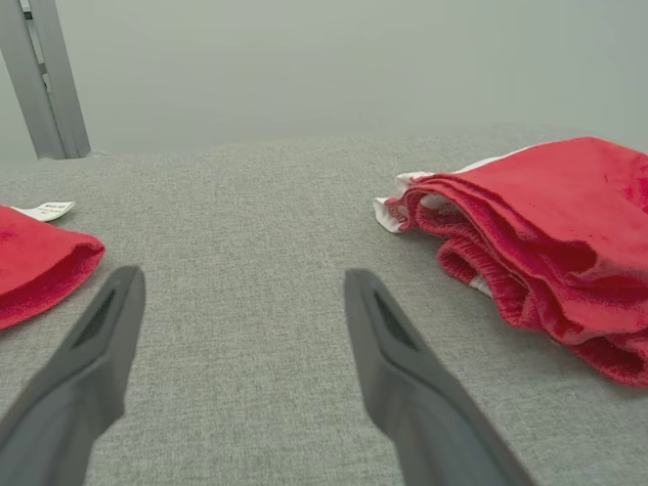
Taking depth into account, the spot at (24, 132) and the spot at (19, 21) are 14 centimetres apart.
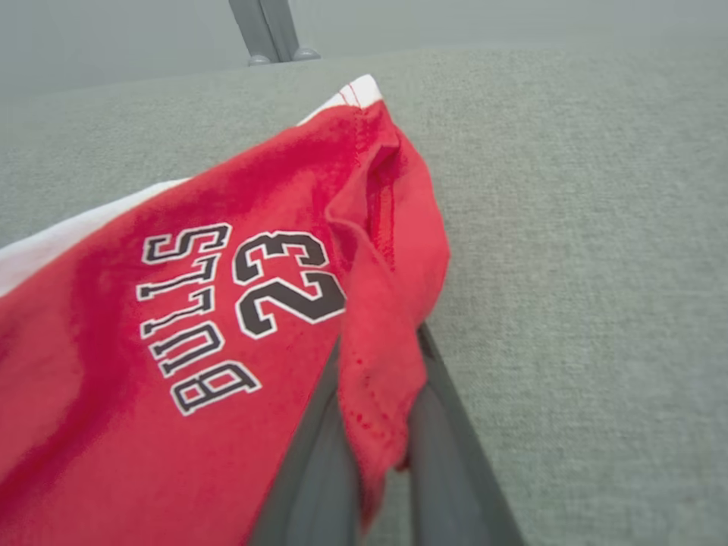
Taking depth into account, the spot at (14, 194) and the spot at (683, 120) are 36 centimetres apart.
